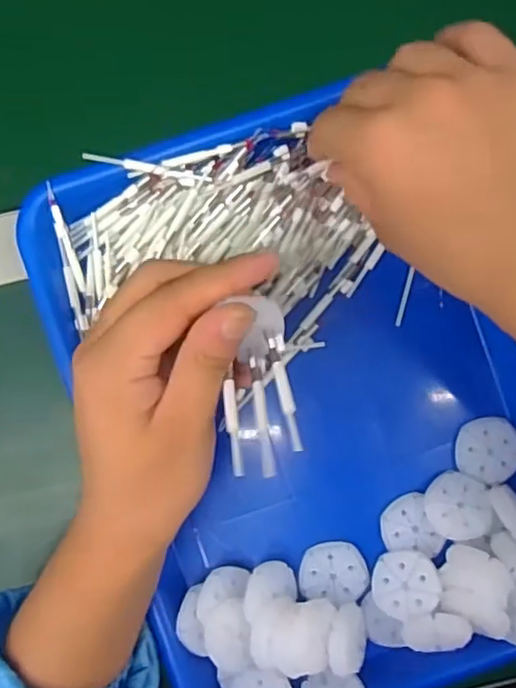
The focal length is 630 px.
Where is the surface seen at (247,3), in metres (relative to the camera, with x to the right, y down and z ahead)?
(-0.011, -0.409, 0.801)

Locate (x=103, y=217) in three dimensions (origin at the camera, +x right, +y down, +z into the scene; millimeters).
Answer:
(-85, -69, 362)

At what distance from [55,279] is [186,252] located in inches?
2.91

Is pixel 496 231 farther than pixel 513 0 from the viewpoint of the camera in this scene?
No

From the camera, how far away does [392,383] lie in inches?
14.66

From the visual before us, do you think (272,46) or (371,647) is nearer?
(371,647)

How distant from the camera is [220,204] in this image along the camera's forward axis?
35.5 centimetres

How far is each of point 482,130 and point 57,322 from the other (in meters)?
0.236

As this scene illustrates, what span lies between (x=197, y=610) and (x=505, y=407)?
0.210m

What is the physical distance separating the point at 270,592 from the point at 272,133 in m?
0.255

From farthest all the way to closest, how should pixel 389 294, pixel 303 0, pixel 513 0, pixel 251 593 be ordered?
pixel 303 0 > pixel 513 0 > pixel 389 294 > pixel 251 593

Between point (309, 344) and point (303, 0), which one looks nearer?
point (309, 344)

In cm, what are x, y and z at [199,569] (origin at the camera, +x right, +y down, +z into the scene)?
(-3.4, 13.2, 36.1)

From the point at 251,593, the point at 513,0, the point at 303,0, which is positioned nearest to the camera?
the point at 251,593

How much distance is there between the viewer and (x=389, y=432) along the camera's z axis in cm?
37.1

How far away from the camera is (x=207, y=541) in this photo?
14.45 inches

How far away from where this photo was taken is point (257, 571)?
0.339m

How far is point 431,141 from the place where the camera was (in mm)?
258

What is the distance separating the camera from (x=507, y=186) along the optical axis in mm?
256

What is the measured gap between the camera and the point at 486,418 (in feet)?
1.177

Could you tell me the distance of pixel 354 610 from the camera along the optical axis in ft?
1.123

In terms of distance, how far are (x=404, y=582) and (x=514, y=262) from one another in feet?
0.612

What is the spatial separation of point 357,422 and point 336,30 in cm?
60.3
